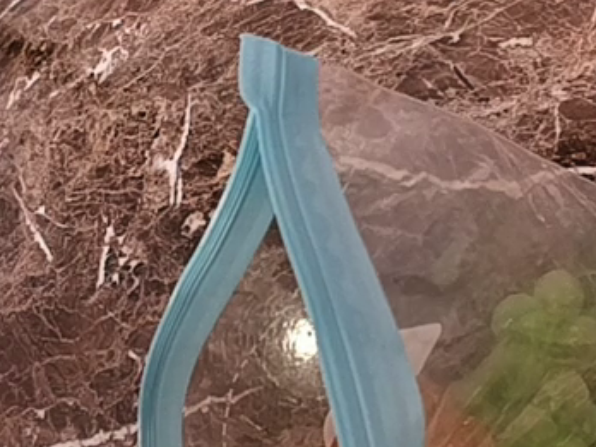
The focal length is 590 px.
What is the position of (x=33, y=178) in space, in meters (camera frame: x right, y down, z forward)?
(-0.196, -0.035, 0.405)

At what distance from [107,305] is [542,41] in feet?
0.914

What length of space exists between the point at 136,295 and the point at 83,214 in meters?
0.077

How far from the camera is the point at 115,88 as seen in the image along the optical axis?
0.383 meters

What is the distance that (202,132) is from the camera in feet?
1.095

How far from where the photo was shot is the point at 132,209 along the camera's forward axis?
1.132 ft

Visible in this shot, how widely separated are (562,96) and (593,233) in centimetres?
6.7

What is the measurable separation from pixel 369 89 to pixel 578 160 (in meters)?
0.108

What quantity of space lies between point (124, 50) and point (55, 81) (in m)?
0.074

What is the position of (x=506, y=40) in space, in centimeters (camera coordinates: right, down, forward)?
(9.8, -9.0, 26.2)

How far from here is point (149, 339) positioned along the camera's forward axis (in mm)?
315

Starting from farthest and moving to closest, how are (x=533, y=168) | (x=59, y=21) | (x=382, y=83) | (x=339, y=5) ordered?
(x=59, y=21) → (x=339, y=5) → (x=382, y=83) → (x=533, y=168)

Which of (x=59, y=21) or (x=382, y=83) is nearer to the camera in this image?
(x=382, y=83)

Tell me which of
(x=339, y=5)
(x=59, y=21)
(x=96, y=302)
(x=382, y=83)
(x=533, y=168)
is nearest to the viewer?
(x=533, y=168)

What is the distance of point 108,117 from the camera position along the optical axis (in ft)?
1.241

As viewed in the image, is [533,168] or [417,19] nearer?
[533,168]

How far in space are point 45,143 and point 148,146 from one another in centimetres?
11.1

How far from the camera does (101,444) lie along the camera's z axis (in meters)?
0.316

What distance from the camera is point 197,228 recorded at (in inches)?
12.51

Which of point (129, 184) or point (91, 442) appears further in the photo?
point (129, 184)

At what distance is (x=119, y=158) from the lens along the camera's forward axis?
36.3cm

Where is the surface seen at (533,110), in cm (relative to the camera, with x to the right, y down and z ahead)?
(10.5, -5.3, 24.7)

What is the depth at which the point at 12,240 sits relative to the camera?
1.314 feet
